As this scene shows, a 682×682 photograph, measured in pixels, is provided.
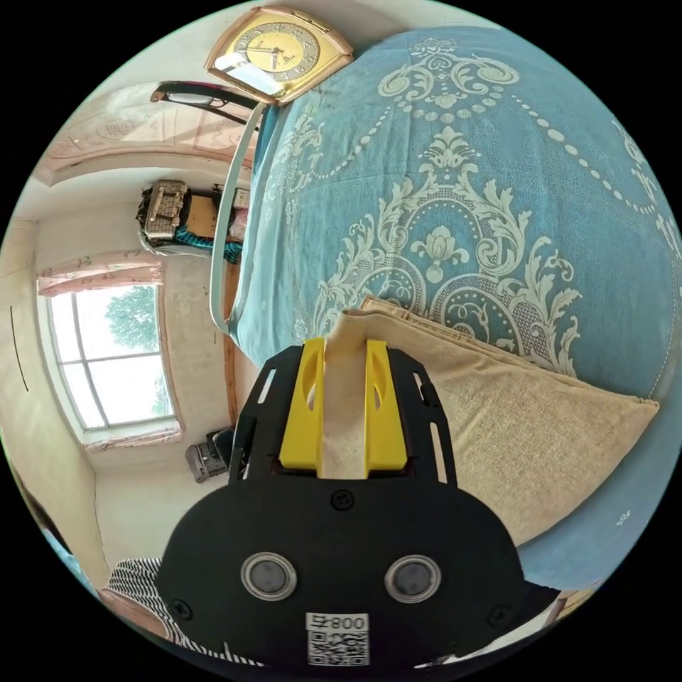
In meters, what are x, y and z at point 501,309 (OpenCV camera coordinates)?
(0.130, -0.032, 0.129)

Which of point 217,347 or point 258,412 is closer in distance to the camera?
point 258,412

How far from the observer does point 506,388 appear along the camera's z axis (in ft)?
0.41

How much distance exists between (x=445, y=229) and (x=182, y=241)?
6.487 feet

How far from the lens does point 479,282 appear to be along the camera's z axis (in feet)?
0.46

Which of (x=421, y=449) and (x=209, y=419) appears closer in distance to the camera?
(x=421, y=449)

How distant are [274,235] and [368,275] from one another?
27.4cm

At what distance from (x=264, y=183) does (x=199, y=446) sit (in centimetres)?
366.2

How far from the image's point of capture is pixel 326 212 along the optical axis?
0.26 meters

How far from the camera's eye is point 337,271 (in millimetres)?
255

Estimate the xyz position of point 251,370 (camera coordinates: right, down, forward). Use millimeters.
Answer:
(-1166, 282, 2441)

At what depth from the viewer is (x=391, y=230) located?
190mm

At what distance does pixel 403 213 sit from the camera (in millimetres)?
177

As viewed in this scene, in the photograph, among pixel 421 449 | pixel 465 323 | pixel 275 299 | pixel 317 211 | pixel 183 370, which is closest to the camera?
pixel 421 449

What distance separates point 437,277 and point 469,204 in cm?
7.8

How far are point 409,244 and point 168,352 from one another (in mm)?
2846

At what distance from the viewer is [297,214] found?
1.016 ft

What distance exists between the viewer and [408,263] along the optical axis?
18.4 cm

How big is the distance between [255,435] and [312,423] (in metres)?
0.02

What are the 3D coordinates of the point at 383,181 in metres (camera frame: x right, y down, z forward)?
(0.050, -0.197, 0.184)

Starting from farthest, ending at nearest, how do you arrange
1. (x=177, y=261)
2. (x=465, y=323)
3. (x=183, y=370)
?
(x=183, y=370) > (x=177, y=261) > (x=465, y=323)

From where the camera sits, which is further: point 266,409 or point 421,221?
point 421,221

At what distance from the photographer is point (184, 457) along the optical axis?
246.6 centimetres
